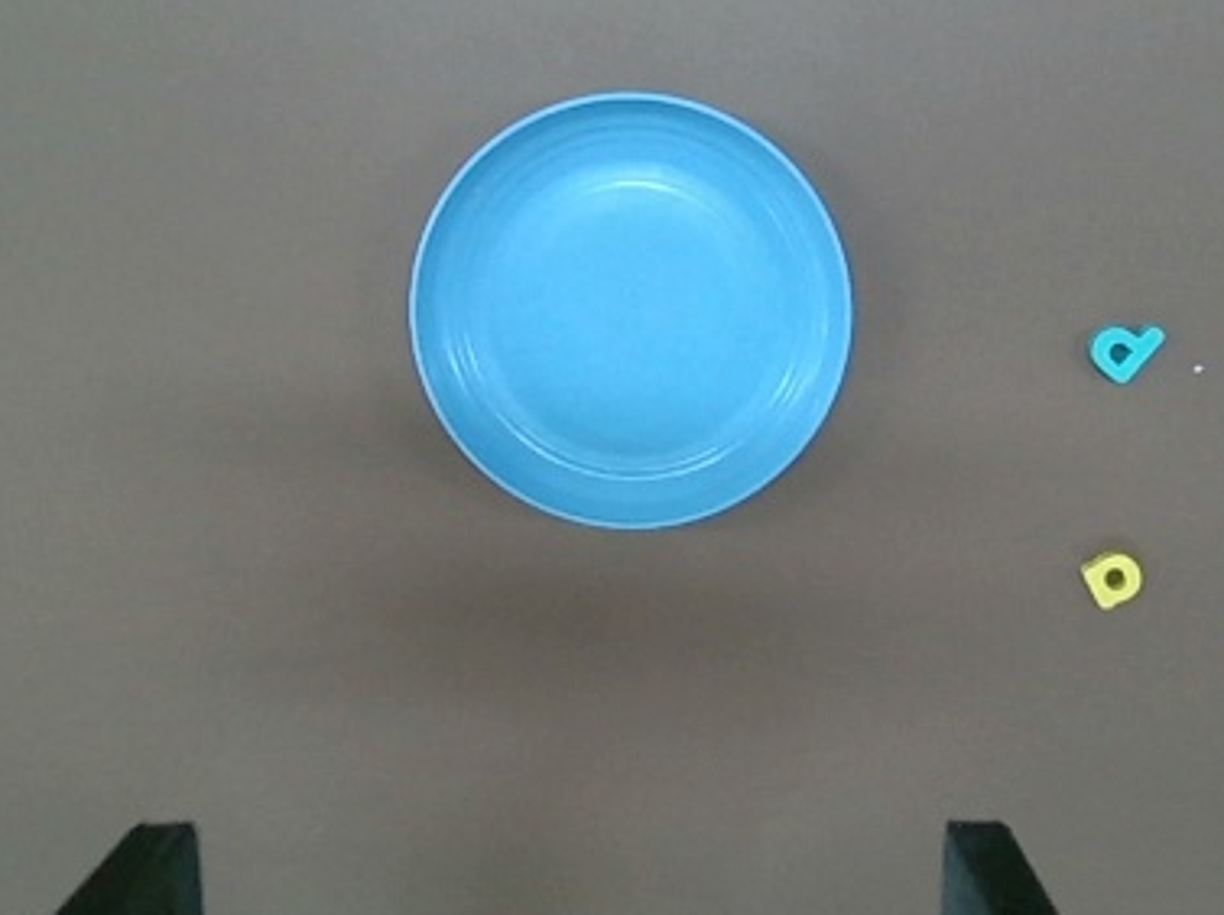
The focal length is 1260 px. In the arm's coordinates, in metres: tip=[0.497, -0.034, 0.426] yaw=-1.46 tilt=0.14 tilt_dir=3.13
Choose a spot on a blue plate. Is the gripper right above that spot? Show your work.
Blue plate: pixel (628, 303)
Spot straight below the gripper: (650, 298)
Error right in the picture ≈ -0.010 m
Error up in the picture ≈ -0.002 m
Picture right, in the arm's axes = (cos(yaw), sin(yaw)) = (cos(-1.46), sin(-1.46)) = (0.111, -0.994)
Picture up, in the arm's axes = (-sin(yaw), cos(yaw)) = (0.994, 0.111)
Move = error right × picture right + error up × picture up = -0.010 × (0.111, -0.994) + (-0.002) × (0.994, 0.111) = (-0.003, 0.010) m
New position = tip + move = (0.497, -0.034) + (-0.003, 0.010) = (0.494, -0.024) m
Length of the move = √((-0.003)² + 0.010²) = 0.010 m
Lined up (within 0.02 m)? 0.010 < 0.02, so yes
